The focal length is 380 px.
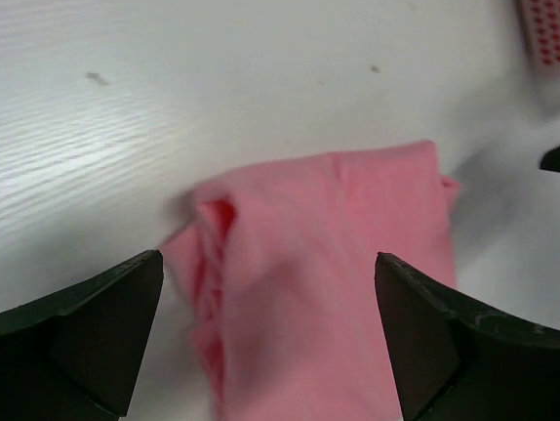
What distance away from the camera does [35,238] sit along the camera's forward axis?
199mm

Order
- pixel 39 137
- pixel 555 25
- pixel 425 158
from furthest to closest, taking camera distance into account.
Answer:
pixel 555 25 > pixel 425 158 > pixel 39 137

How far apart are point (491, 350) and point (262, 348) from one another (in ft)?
0.582

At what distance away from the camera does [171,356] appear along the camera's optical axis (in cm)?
23.3

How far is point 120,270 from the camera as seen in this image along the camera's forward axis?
0.392 ft

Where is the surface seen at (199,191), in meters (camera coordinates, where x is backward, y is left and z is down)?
(-0.221, 0.046, -0.011)

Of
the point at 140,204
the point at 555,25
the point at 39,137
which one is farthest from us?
the point at 555,25

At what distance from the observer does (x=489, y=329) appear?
0.243 ft

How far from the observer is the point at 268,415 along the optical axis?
0.230m

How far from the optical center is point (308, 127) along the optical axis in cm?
27.7

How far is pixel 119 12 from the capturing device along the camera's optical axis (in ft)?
0.707

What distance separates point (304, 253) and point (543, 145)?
1.145ft

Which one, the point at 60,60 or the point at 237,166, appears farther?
the point at 237,166

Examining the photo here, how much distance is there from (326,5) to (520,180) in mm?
280

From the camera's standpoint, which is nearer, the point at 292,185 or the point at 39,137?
the point at 39,137

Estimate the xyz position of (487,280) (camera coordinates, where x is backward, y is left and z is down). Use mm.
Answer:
(-381, -209, 71)

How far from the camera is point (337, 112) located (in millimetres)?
289

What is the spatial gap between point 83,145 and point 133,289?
0.400 feet

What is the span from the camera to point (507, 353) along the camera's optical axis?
0.060m

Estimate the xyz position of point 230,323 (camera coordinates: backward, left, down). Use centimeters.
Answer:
(-21.9, 2.8, 6.5)

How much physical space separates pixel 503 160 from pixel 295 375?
308 millimetres

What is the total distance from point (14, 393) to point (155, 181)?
0.168 m

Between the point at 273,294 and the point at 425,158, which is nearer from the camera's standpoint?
the point at 273,294
